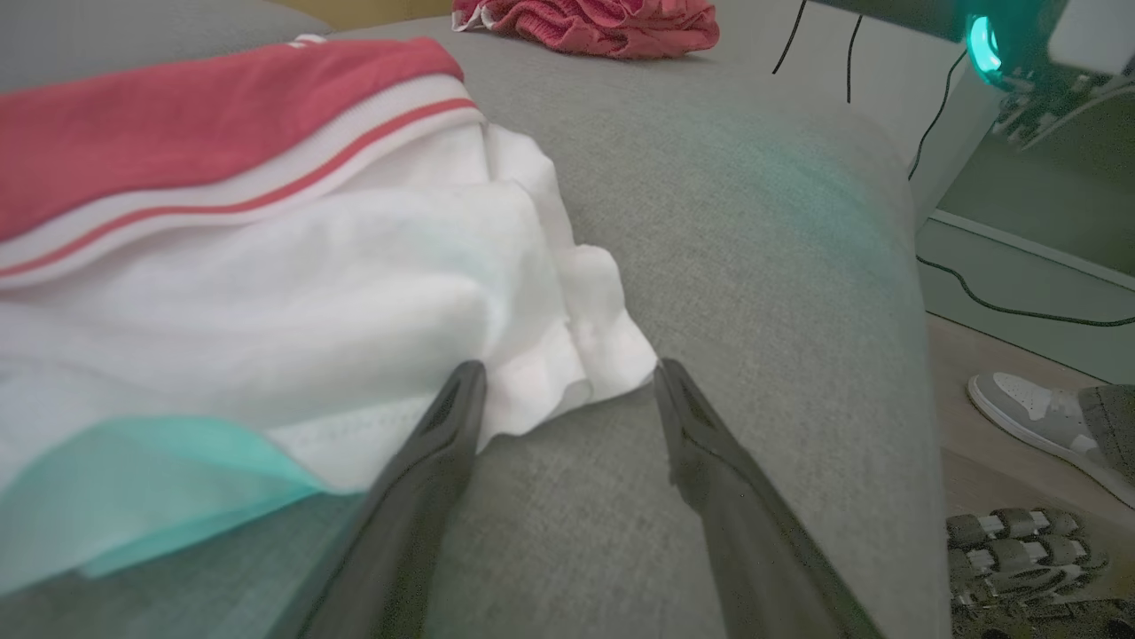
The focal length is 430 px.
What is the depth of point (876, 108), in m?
0.796
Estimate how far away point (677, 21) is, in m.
0.316
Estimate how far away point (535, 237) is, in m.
0.102
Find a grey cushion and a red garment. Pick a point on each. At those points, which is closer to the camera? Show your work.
Grey cushion: at (734, 183), depth ≈ 20.1 cm
Red garment: at (600, 27), depth ≈ 29.3 cm
Comparison: 20.1 < 29.3
Answer: grey cushion
